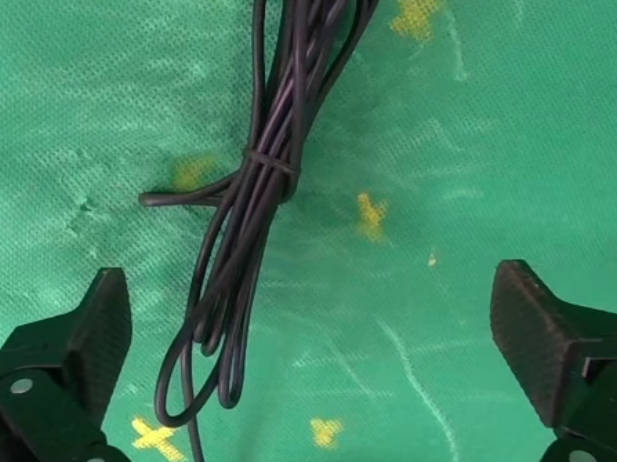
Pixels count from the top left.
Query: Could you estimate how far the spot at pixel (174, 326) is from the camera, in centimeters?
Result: 19.7 cm
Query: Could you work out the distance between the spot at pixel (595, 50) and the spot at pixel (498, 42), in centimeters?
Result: 3.3 cm
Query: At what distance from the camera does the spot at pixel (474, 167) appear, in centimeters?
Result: 20.1 cm
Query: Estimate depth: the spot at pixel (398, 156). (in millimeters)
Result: 194 mm
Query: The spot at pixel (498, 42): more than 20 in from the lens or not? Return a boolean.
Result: false
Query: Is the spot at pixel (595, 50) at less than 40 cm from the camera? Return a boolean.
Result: true
